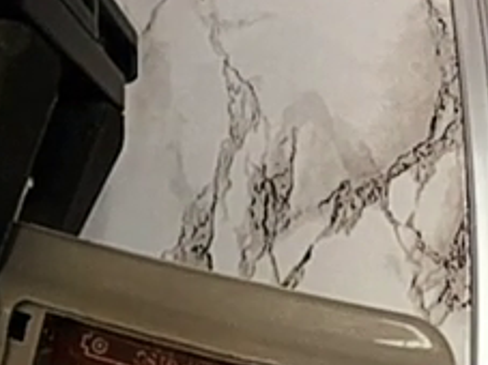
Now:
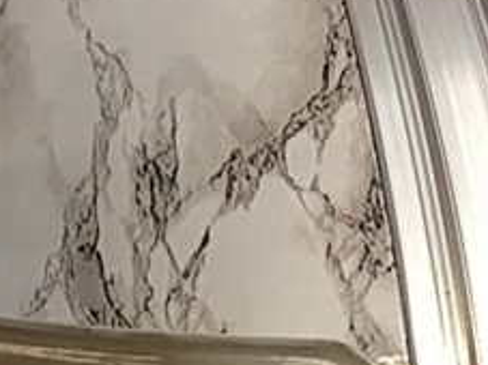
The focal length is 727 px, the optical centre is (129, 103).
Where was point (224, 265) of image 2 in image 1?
[320, 280]
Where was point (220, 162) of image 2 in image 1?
[330, 189]
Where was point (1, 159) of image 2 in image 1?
[131, 160]
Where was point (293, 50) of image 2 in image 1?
[407, 100]
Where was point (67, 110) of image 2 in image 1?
[199, 124]
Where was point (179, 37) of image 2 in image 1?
[307, 74]
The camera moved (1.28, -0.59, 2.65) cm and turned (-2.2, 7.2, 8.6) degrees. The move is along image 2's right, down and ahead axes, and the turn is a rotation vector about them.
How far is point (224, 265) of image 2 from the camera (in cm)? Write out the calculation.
In image 1: (320, 280)
Lens distortion: too large to triangulate
Depth ≈ 20.6 cm
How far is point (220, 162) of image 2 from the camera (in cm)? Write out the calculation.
In image 1: (330, 189)
Lens distortion: too large to triangulate
Depth ≈ 21.8 cm
